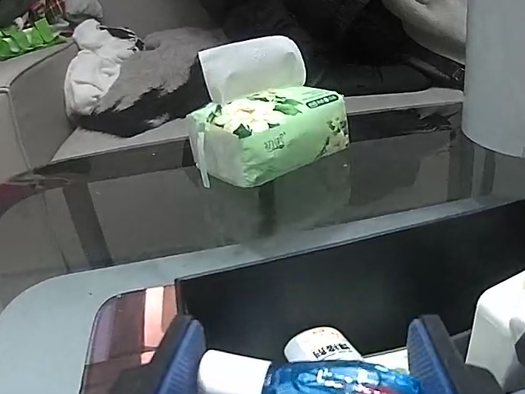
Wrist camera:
Pulled directly away from the camera, would the white cap at [234, 379] lead the way ahead of the green tissue pack? Answer: no
When painting this scene from back to front, would the green tissue pack be painted before the white cap at [234, 379]? Answer: yes
